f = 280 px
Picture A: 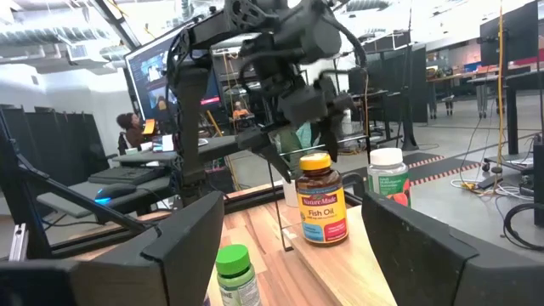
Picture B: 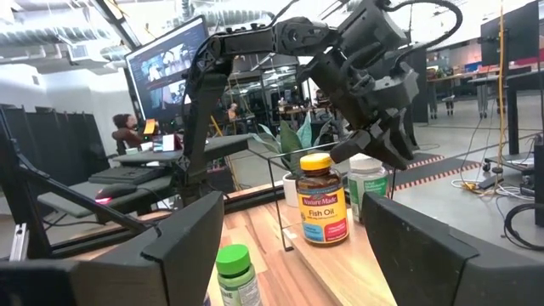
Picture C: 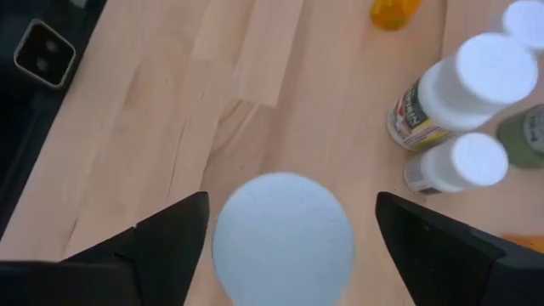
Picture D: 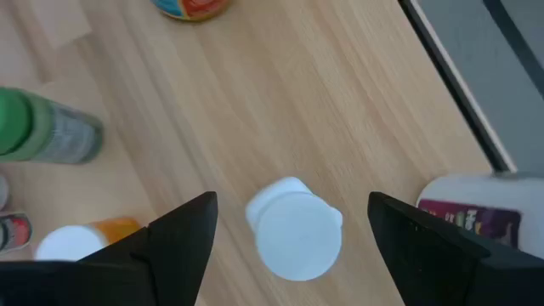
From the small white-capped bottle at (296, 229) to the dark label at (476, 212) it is 0.10 metres.
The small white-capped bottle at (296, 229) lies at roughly 0.12 metres from the camera.
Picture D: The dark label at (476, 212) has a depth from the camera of 0.15 metres.
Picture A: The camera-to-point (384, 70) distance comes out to 3.65 metres.
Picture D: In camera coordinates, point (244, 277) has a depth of 0.24 metres.
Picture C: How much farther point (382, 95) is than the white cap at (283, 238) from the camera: 0.16 metres.
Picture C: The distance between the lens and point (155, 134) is 0.24 metres.
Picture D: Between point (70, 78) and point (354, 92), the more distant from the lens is point (70, 78).
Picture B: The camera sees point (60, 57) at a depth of 4.02 metres.
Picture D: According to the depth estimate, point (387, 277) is 0.20 metres from the camera.
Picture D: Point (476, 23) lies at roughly 1.11 metres from the camera.
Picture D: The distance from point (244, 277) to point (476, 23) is 1.38 metres.
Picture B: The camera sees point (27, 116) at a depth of 3.50 metres.
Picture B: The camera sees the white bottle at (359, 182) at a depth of 0.45 metres.
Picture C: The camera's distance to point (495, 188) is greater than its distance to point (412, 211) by 0.14 metres.
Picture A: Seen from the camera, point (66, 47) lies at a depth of 4.04 metres.
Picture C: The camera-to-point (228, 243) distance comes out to 0.09 metres.
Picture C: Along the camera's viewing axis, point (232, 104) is 0.25 metres out.
